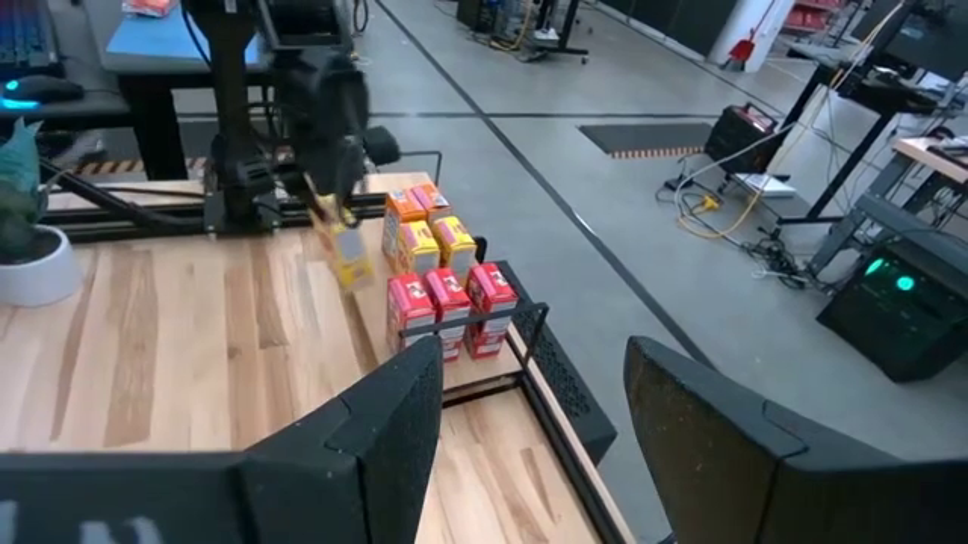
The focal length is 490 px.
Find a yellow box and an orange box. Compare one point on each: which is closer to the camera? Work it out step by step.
Yellow box: at (341, 239), depth ≈ 64.0 cm
Orange box: at (428, 195), depth ≈ 80.7 cm
Compare the depths: 64.0 < 80.7
Closer to the camera: yellow box
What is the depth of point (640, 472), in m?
1.64
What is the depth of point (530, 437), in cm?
69.6
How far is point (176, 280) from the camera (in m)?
0.78
